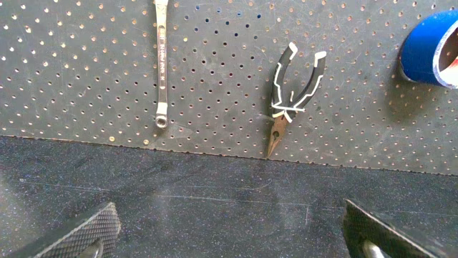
If I wanted my jaws lined up with the wrench, how far would I slide sideways? I need it in cm. Answer in a sentence. That's 9.8 cm left.
How far in front of the tool tip does the pliers sit along the gripper's pointing direction, ignoring sideways offset? I need it in cm. Tell me briefly. 23.5 cm ahead.
How far does the hand need to go straight ahead to be even with the wrench? I need it in cm. Tell me briefly. Around 23.9 cm to go.
What move in the gripper's own frame would carry the fingertips to the tape? I need it in cm. Tell me briefly. Approximately 23.3 cm right, 3.6 cm up and 23.7 cm forward.
